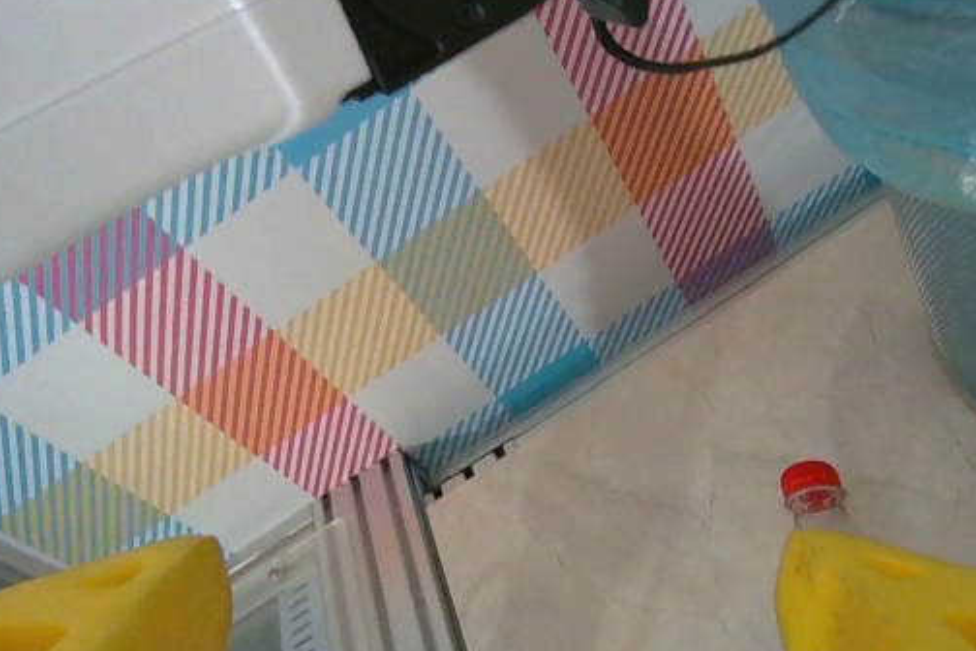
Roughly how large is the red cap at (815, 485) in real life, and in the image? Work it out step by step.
True size ~ 3.0 cm
Opposite edges: (783, 495), (839, 478)
Size in pixels = sqrt((839 - 783)**2 + (495 - 478)**2) = 59 px
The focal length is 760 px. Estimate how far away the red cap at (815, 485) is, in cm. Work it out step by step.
Depth = focal length * true size / size in pixels = 760 * 3.0 / 59 = 38.6 cm
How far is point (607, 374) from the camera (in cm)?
58.2
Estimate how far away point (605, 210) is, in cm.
55.4
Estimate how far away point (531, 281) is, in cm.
57.1
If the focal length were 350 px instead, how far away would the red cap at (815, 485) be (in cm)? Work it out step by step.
Depth = focal length * true size / size in pixels = 350 * 3.0 / 59 = 17.8 cm
